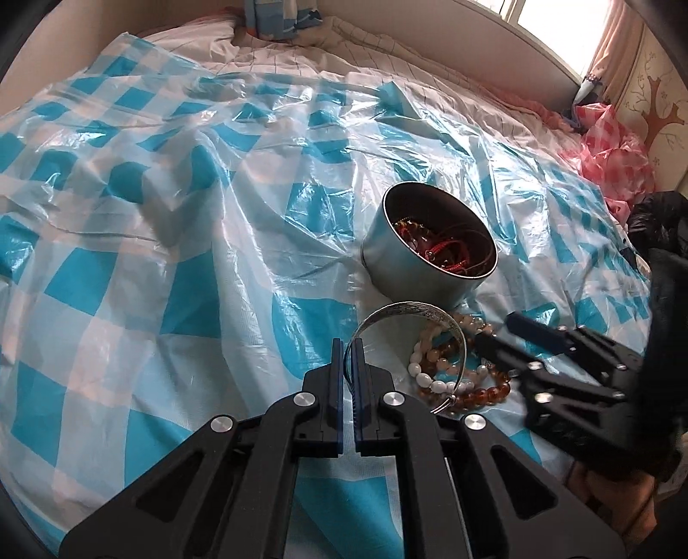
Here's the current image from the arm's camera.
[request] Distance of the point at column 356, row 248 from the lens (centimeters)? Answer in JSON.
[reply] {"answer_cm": 19.8}
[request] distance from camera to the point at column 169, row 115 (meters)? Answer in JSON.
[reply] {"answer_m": 0.277}
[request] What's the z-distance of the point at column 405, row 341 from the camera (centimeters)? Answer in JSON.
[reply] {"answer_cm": 16.8}
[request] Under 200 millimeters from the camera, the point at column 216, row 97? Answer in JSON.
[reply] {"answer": false}
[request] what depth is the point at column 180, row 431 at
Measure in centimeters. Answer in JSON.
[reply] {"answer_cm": 9.6}
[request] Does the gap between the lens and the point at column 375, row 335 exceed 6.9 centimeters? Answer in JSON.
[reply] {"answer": true}
